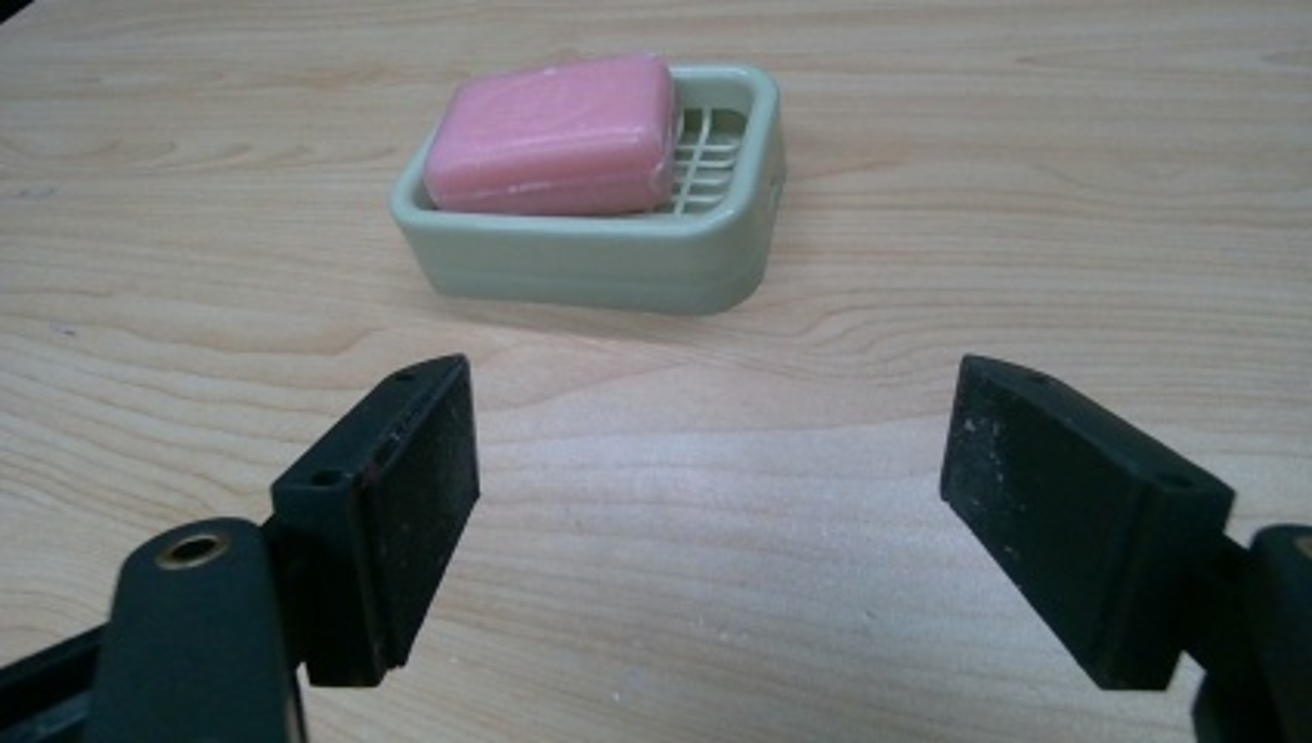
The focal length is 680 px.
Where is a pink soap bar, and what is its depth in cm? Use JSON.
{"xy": [552, 140], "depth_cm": 20.2}
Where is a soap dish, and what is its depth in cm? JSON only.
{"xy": [673, 258], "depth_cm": 19.3}
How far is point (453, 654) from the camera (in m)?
0.163
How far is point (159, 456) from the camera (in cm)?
21.8
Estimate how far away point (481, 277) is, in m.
0.223
